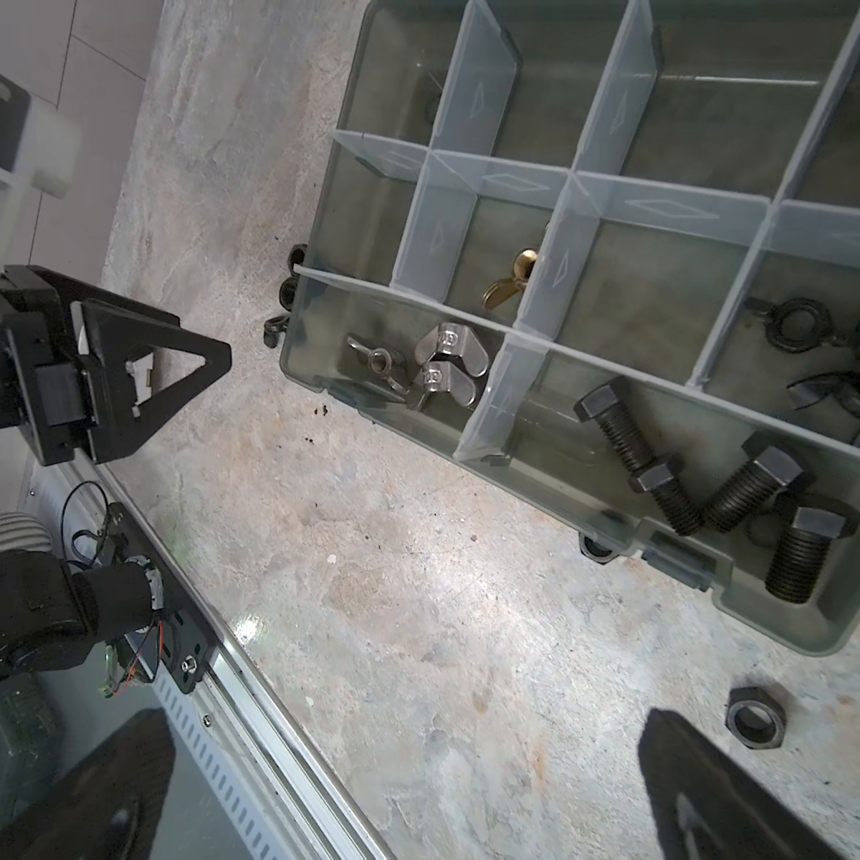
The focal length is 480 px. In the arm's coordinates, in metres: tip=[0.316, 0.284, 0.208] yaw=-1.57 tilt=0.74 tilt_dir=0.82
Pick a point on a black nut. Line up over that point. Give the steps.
Black nut: at (753, 721)
Spot straight below the gripper: (600, 567)
Error right in the image ≈ 0.066 m
Error up in the image ≈ -0.057 m
Image right, in the arm's axes = (cos(yaw), sin(yaw)) = (cos(-1.57), sin(-1.57)) = (0.001, -1.000)
Image up, in the arm's axes = (-sin(yaw), cos(yaw)) = (1.000, 0.001)
Move = error right × image right + error up × image up = 0.066 × (0.001, -1.000) + (-0.057) × (1.000, 0.001) = (-0.057, -0.066) m
Goal = tip + move = (0.316, 0.284) + (-0.057, -0.066) = (0.259, 0.218) m
Distance to move = √((-0.057)² + (-0.066)²) = 0.087 m
Lined up already (within 0.02 m)? 0.087 ≥ 0.02, so no
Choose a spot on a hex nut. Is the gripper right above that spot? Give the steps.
Hex nut: at (663, 470)
Spot straight below the gripper: (600, 567)
Error right in the image ≈ 0.032 m
Error up in the image ≈ 0.047 m
Image right, in the arm's axes = (cos(yaw), sin(yaw)) = (cos(-1.57), sin(-1.57)) = (0.001, -1.000)
Image up, in the arm's axes = (-sin(yaw), cos(yaw)) = (1.000, 0.001)
Move = error right × image right + error up × image up = 0.032 × (0.001, -1.000) + 0.047 × (1.000, 0.001) = (0.047, -0.032) m
Goal = tip + move = (0.316, 0.284) + (0.047, -0.032) = (0.363, 0.252) m
Distance to move = √(0.047² + (-0.032)²) = 0.057 m
Lined up (within 0.02 m)? 0.057 ≥ 0.02, so no
